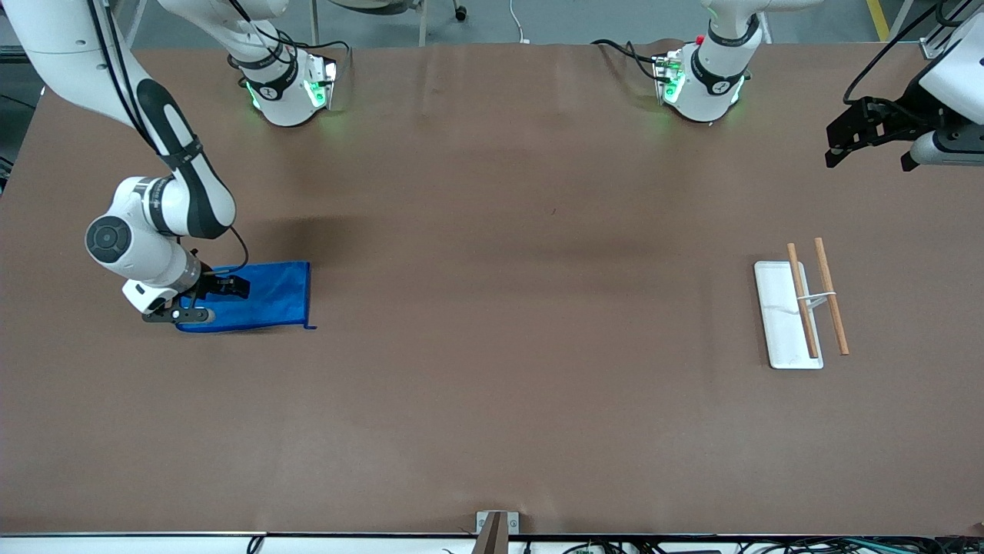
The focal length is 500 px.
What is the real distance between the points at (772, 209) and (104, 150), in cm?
167.2
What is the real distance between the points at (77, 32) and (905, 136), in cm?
99.3
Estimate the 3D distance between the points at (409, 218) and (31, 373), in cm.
87.8
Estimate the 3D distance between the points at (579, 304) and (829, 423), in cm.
55.6
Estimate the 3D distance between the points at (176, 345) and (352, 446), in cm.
46.1
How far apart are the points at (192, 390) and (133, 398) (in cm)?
12.5
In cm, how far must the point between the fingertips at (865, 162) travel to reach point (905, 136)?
9.0
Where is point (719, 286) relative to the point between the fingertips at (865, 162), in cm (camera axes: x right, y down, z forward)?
4.4, 16.5, 49.8
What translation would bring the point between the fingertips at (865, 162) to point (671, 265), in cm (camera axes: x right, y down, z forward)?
-6.1, 11.6, 51.1
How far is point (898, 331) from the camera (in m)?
1.08
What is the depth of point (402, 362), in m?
1.08
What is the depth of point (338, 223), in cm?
120.3
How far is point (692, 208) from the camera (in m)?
1.20
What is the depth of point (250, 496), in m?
0.99
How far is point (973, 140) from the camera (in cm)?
55.2
